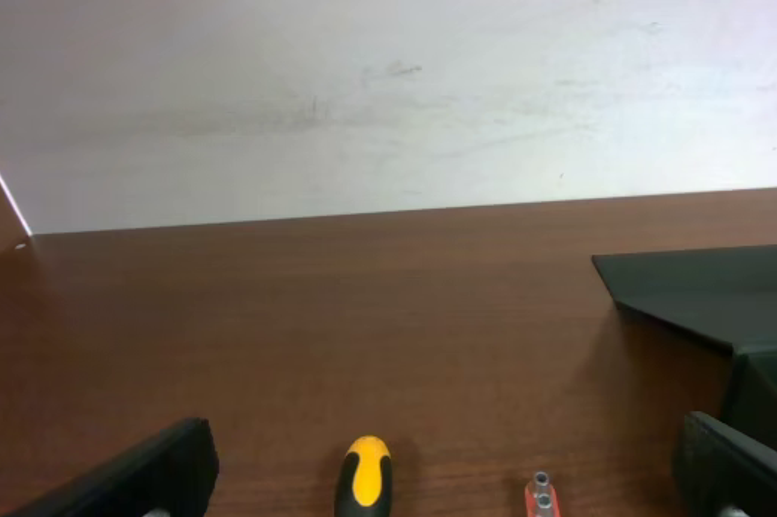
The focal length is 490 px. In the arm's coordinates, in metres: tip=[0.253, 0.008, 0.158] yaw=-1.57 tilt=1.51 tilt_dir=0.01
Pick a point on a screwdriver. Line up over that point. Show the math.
Screwdriver: pixel (364, 484)
Where the gripper would land: below the picture
Error right in the picture ≈ -0.050 m
Error up in the picture ≈ 0.093 m
Picture right, in the arm's axes = (cos(yaw), sin(yaw)) = (cos(-1.57), sin(-1.57)) = (0.001, -1.000)
Picture up, in the arm's axes = (-sin(yaw), cos(yaw)) = (1.000, 0.001)
Move = error right × picture right + error up × picture up = -0.050 × (0.001, -1.000) + 0.093 × (1.000, 0.001) = (0.093, 0.050) m
Target = tip + move = (0.253, 0.008) + (0.093, 0.050) = (0.346, 0.058) m
Length of the move = √(0.093² + 0.050²) = 0.106 m
Lined up before moving (within 0.02 m)? 0.106 ≥ 0.02, so no
